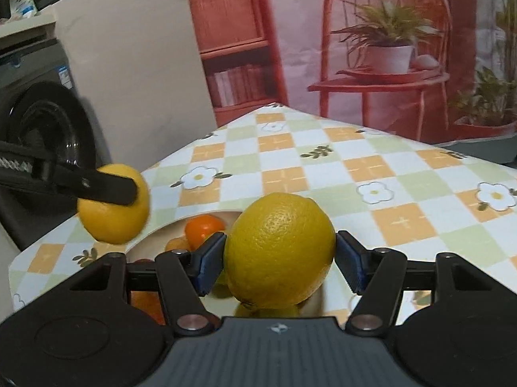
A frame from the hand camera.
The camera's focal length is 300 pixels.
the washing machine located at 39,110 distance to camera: 789 mm.
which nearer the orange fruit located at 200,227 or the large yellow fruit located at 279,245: The large yellow fruit.
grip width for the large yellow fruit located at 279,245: 48 mm.
